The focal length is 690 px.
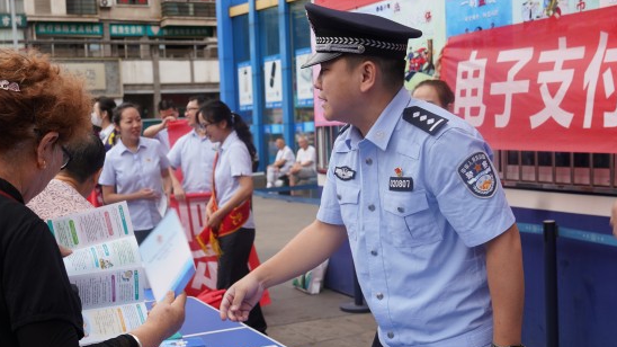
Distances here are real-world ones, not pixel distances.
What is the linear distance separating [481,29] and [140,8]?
3595cm

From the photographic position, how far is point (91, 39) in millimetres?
35876

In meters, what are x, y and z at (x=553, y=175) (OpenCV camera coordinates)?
(1.44, 0.01, 4.18)

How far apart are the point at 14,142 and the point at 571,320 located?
3.61m

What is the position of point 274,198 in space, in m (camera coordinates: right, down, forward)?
(-0.69, 0.51, 13.67)

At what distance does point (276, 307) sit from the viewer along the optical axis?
6172 mm

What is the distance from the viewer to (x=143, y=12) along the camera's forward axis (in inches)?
1492

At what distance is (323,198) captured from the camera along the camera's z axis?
237 cm

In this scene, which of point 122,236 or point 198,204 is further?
point 198,204

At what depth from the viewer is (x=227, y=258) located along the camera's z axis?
516cm

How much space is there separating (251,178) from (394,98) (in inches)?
120

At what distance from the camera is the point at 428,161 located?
1943 mm

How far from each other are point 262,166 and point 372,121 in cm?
1593

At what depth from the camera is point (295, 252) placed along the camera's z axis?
7.72 ft

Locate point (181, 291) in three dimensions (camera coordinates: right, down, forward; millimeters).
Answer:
(-368, 342, 1974)

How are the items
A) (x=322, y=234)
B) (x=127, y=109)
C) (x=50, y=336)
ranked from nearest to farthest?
(x=50, y=336), (x=322, y=234), (x=127, y=109)

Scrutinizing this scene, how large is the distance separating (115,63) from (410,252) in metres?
31.6

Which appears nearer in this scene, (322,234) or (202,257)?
(322,234)

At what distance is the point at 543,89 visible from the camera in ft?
12.8

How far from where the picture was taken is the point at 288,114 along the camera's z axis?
1624cm

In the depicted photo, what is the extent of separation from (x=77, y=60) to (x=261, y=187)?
60.6 ft

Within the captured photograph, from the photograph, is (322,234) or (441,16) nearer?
(322,234)

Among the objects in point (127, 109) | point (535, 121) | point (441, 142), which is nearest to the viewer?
point (441, 142)
